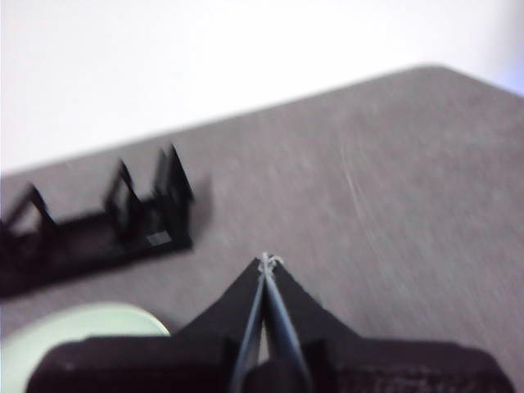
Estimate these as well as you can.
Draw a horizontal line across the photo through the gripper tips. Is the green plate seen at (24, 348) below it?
yes

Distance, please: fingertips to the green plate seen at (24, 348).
302 mm

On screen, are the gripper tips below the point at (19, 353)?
no

